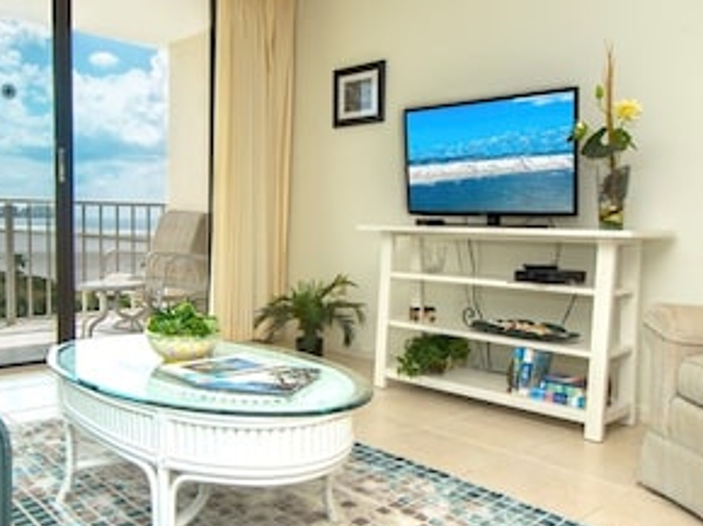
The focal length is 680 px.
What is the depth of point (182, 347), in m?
1.975
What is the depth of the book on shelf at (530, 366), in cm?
286.7
